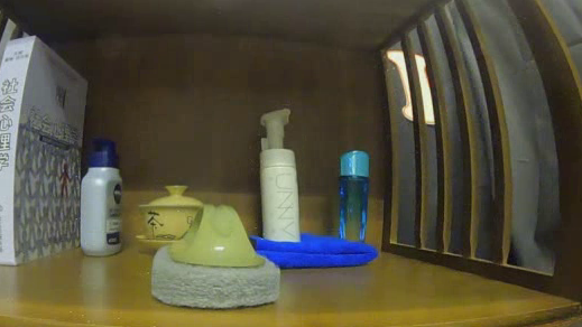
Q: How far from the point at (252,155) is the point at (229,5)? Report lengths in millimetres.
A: ~247 mm
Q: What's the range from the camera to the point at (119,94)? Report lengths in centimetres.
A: ~48.6 cm
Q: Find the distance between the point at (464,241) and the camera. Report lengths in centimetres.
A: ~35.5 cm
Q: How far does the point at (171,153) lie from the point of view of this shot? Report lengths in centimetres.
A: ~48.6 cm
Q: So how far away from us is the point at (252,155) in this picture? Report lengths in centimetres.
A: ~51.4 cm
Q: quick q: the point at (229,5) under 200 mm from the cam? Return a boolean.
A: false
